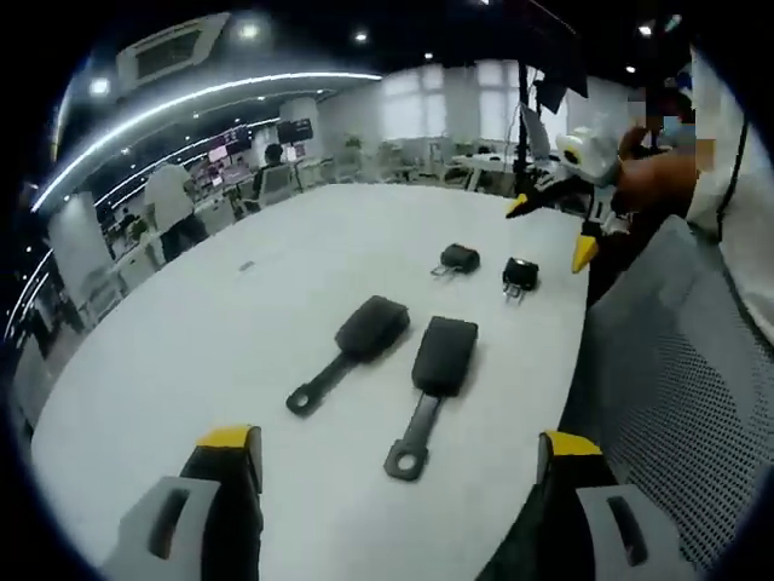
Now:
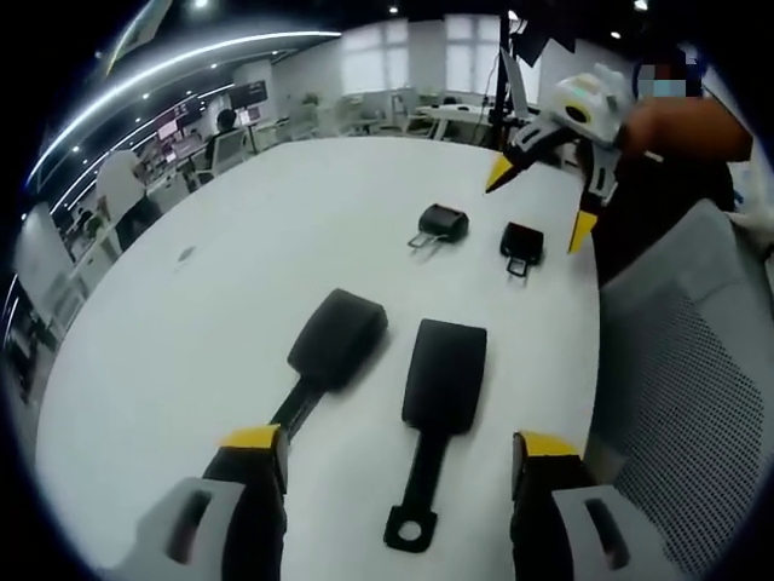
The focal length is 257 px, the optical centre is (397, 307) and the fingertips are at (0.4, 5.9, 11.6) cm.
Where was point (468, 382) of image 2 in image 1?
[460, 359]
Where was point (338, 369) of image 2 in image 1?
[370, 348]
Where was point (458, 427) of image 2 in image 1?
[450, 390]
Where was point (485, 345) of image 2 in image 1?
[476, 335]
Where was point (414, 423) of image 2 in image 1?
[419, 385]
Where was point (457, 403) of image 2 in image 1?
[450, 372]
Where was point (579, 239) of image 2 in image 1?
[579, 256]
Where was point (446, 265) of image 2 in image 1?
[459, 289]
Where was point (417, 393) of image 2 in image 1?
[423, 365]
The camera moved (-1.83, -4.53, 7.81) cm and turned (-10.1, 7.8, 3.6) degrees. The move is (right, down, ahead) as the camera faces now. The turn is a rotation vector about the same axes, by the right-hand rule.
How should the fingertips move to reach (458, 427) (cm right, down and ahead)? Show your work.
In image 1: (450, 390)
Lens distortion: too large to triangulate
Depth ≈ 14.0 cm
Right of the camera ≈ 3.7 cm
Down from the camera ≈ 7.2 cm
From the fingertips = (right, down, depth) - fingertips = (3.7, 7.2, 14.0) - (0.4, 5.9, 11.6) = (3.3, 1.3, 2.4) cm
Would the fingertips close on that exact spot? no
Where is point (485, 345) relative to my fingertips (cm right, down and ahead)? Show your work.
In image 1: (476, 335)
Lens distortion: small
With the camera's turn undone = (476, 335) rotated by (10.1, -7.8, -3.6) degrees = (439, 286)
Shift in y = 286 - 345 = -59 px
Pixels from centre = 286 - 307 = -21 px
Depth = (focal length * move down - pixels from centre * move ahead) / shift = (257 * (-4.53) - (-21) * 7.81) / (-59) = (-1164.21 - (-164.01)) / (-59) = -1000.2 / (-59) = 17.0 cm
Right of the camera ≈ 6.1 cm
Down from the camera ≈ 2.6 cm
From the fingertips = (right, down, depth) - fingertips = (6.1, 2.6, 17.0) - (0.4, 5.9, 11.6) = (5.7, -3.3, 5.4) cm
Would the fingertips close on that exact spot? no
